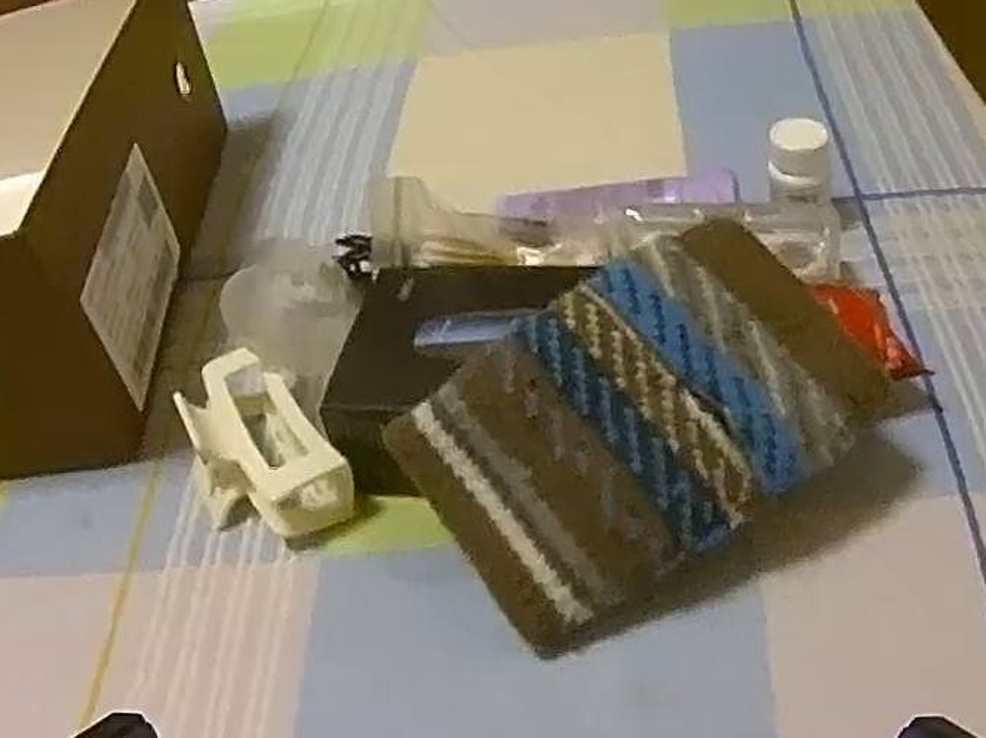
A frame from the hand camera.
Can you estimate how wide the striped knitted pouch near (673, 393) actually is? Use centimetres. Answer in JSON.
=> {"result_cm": 8.9}
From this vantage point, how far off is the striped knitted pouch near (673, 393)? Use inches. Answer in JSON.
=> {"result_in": 13.1}
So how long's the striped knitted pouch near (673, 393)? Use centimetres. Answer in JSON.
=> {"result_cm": 13.6}
